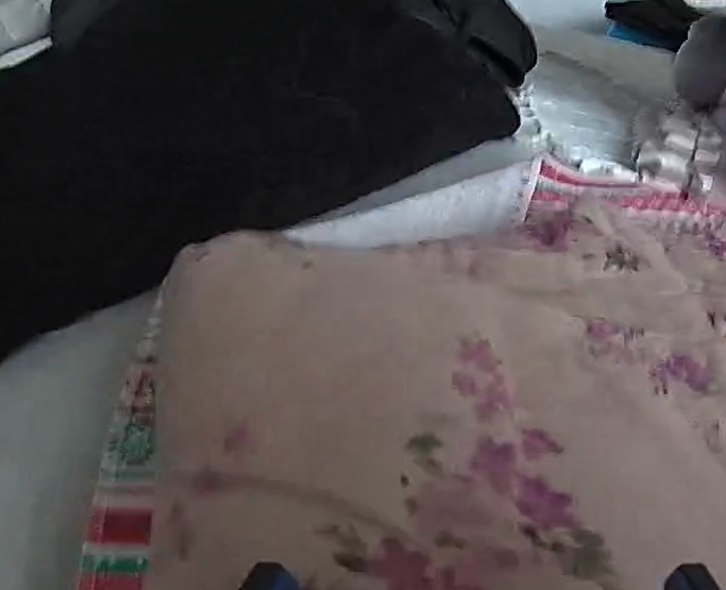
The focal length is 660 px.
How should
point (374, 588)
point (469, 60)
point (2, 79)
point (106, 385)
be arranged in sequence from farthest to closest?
point (469, 60)
point (2, 79)
point (106, 385)
point (374, 588)

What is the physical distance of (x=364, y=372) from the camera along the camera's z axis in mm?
184

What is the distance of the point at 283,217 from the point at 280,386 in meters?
0.204

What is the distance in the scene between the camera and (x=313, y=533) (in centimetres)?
14.0

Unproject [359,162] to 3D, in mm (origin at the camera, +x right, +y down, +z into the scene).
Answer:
(-4, -85, 415)

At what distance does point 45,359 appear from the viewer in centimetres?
26.2

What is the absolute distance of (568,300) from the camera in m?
0.262

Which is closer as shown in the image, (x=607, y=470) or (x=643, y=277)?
(x=607, y=470)

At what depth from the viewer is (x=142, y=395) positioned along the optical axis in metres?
0.241

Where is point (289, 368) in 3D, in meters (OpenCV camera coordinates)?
(-0.021, 0.020, 0.183)

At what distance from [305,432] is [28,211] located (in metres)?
0.225

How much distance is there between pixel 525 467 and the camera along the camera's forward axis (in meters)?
0.163

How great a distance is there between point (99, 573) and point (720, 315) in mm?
280

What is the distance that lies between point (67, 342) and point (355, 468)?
17.6cm

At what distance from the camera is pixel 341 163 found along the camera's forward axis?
407 millimetres

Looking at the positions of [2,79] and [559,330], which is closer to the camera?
[559,330]

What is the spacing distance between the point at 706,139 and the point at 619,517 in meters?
0.437

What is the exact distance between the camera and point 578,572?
0.448ft

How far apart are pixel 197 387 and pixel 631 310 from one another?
182mm

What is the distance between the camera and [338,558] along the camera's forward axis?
0.135 m

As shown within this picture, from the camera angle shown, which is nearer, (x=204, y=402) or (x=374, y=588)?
(x=374, y=588)

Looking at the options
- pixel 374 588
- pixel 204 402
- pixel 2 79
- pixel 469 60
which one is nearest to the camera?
pixel 374 588

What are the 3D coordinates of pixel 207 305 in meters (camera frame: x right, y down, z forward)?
(-0.050, 0.002, 0.206)
